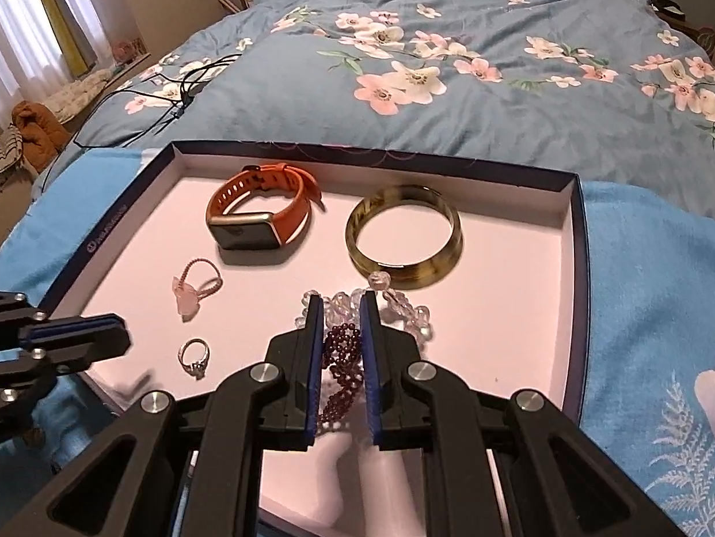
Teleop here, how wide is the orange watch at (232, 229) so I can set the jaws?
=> I'd say 6.9 centimetres.
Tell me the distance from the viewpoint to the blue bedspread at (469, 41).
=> Close to 60.5 centimetres.
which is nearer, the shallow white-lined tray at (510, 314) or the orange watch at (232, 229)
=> Looks like the shallow white-lined tray.
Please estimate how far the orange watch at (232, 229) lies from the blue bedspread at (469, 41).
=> Roughly 63.0 centimetres in a straight line.
